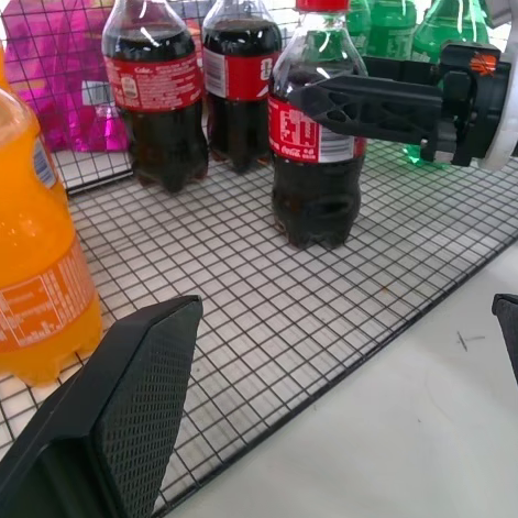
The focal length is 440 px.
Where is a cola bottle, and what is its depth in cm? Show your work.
Location: (153, 74)
Opposite edges: (117, 103), (202, 82)
Span in the image = sqrt((202 - 117)^2 + (103 - 82)^2) = 88 px
Actual span: about 5.9 cm
Distance from the camera = focal length * actual span / span in the image = 440 * 5.9 / 88 = 29.5 cm
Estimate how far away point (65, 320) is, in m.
0.199
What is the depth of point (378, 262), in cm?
29.5
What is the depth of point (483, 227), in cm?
33.2
